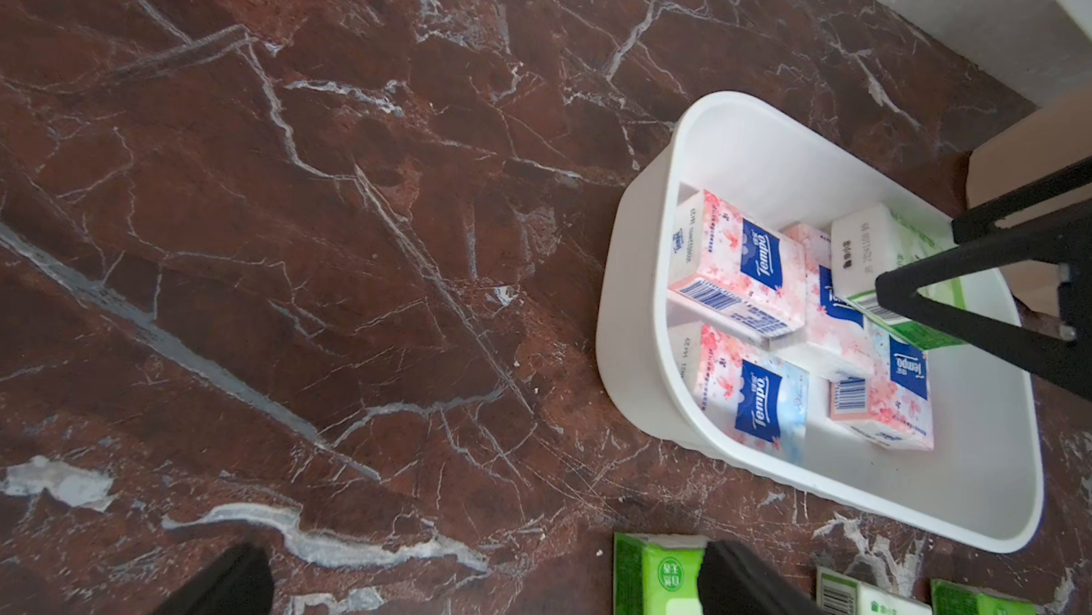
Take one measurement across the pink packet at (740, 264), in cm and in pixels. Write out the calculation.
Actual size: about 5.1 cm
Endpoints: (716, 312), (761, 226)
Size in the image = sqrt((761 - 716)^2 + (312 - 226)^2) = 97 px
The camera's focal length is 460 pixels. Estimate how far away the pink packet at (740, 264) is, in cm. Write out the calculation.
Depth = focal length * actual size / size in the image = 460 * 5.1 / 97 = 24.2 cm
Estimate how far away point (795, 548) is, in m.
0.254
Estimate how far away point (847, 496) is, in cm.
18.5
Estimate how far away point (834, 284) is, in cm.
25.8
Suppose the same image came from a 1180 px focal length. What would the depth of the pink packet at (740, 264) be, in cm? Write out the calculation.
Depth = focal length * actual size / size in the image = 1180 * 5.1 / 97 = 62.0 cm
